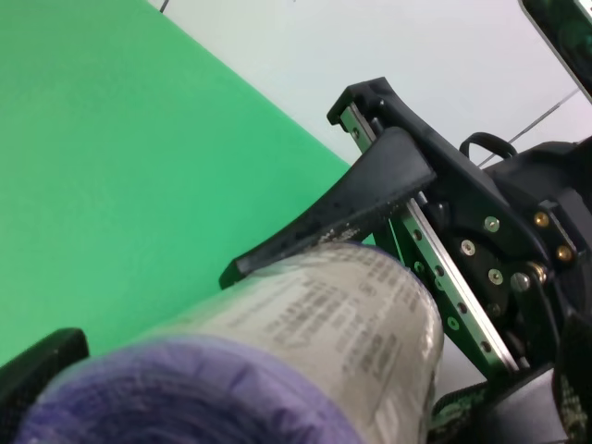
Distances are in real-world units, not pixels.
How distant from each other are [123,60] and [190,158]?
105 millimetres

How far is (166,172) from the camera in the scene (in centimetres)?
46.8

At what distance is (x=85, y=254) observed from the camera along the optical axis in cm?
40.6

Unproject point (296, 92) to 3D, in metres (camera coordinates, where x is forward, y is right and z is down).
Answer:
(0.571, 0.001, -0.129)

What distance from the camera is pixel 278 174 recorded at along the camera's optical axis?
0.55 meters

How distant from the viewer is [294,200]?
548mm

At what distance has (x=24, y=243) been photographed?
38.8cm

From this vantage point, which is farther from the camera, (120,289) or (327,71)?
(327,71)

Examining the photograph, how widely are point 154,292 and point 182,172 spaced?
4.28 inches

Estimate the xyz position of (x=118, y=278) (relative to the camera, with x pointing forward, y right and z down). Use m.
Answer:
(0.413, -0.129, 0.044)

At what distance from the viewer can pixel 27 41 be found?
45.3cm

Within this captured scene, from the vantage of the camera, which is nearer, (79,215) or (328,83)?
(79,215)

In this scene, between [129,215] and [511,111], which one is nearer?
[129,215]

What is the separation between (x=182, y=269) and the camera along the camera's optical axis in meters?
0.45

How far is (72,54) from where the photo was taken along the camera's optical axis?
1.542ft

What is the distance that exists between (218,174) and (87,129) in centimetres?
11.4

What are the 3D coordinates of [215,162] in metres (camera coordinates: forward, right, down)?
(0.502, -0.072, -0.051)

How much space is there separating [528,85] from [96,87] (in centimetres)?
38.7

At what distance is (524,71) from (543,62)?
0.02 meters

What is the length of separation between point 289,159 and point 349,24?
138 mm

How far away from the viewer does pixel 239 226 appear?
49.5 cm
